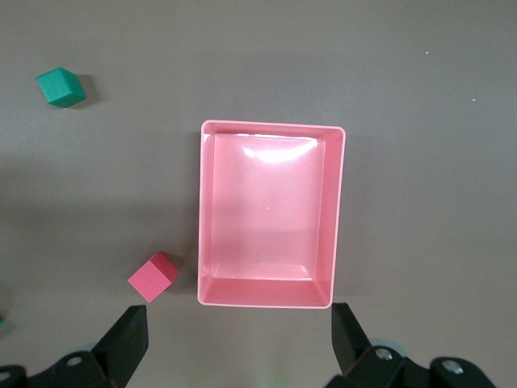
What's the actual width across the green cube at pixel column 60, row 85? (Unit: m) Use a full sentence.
The green cube at pixel column 60, row 85 measures 0.065 metres across.

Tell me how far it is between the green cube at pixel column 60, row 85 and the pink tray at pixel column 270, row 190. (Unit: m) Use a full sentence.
distance from the green cube at pixel column 60, row 85 to the pink tray at pixel column 270, row 190 is roughly 0.423 metres

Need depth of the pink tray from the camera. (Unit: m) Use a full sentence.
The range from the camera to the pink tray is 0.626 metres.

